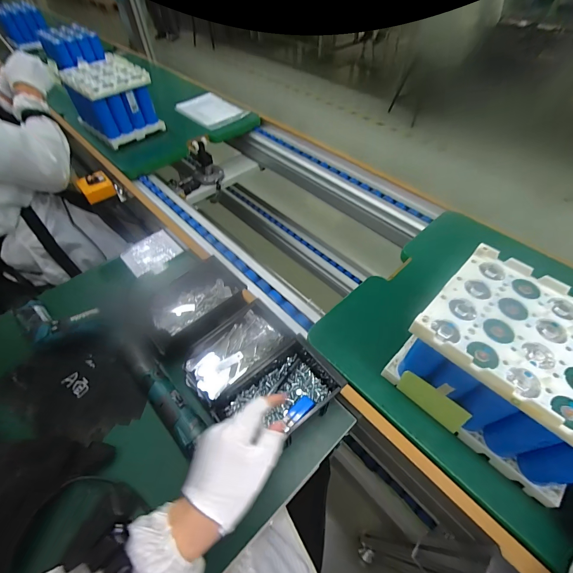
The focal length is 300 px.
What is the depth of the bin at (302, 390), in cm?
44.7
